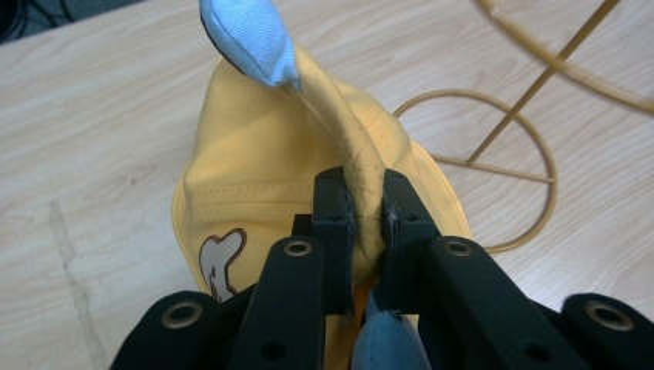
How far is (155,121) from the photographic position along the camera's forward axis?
301 mm

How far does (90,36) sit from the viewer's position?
33.5cm

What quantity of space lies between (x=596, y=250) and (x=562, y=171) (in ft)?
0.236

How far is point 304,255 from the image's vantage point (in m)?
0.071

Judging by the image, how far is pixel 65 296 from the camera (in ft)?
0.792

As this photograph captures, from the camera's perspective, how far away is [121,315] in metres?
0.239

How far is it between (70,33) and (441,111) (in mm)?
378

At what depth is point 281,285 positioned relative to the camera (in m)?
0.062

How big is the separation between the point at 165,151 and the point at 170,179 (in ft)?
0.091

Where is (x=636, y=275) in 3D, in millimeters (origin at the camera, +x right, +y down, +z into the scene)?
(249, 72, 268)

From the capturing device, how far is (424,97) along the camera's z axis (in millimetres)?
324

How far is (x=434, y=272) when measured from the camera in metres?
0.070

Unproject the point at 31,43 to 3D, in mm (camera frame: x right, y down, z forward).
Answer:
(-290, -139, 327)

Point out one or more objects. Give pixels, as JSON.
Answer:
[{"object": "yellow cap", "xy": [262, 191]}]

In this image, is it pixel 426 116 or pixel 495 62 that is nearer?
pixel 426 116

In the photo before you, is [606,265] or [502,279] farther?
[606,265]

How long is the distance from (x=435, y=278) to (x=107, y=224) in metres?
0.276

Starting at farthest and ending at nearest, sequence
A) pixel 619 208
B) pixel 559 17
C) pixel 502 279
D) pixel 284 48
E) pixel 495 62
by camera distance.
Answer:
pixel 559 17 → pixel 495 62 → pixel 619 208 → pixel 284 48 → pixel 502 279
